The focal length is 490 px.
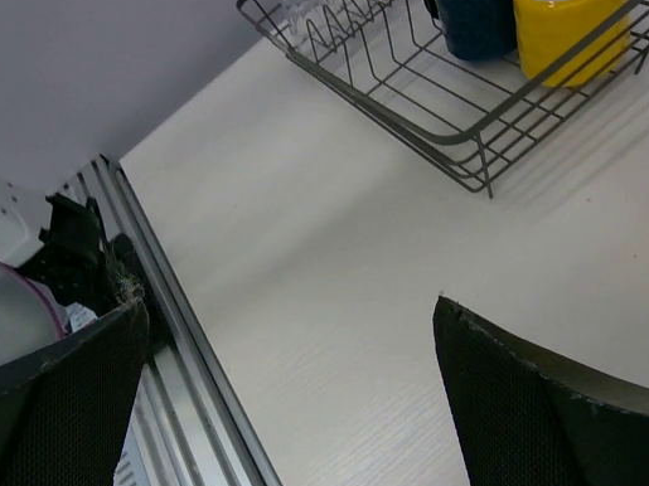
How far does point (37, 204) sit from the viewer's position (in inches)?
18.21

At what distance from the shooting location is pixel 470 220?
1.471ft

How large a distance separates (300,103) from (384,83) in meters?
0.114

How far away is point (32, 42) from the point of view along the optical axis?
0.643 metres

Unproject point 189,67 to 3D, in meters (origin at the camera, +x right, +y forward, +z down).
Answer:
(-0.218, 0.780, -0.284)

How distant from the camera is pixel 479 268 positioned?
1.385 ft

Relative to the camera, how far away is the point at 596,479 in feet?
0.235

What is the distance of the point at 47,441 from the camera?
86 mm

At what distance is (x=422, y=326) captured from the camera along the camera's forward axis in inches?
16.40

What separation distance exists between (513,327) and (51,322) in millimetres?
556

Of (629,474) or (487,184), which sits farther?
(487,184)

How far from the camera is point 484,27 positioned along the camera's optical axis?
0.478 metres

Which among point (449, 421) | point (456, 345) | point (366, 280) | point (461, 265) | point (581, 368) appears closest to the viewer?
point (581, 368)

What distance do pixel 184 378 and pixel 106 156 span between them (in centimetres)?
46.6

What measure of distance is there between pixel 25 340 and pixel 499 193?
1.983ft

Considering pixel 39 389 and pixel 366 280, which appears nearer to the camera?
pixel 39 389

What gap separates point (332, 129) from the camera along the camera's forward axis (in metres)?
0.583

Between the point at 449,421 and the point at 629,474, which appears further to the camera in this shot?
the point at 449,421

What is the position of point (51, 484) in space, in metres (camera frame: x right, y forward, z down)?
(-0.051, 0.088, 0.045)

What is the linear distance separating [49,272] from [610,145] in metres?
0.528

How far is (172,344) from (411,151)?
12.78 inches

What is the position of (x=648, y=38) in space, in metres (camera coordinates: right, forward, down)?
(0.280, 0.440, -0.178)

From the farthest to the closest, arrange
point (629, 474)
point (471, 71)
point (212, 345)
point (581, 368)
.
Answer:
point (471, 71), point (212, 345), point (581, 368), point (629, 474)
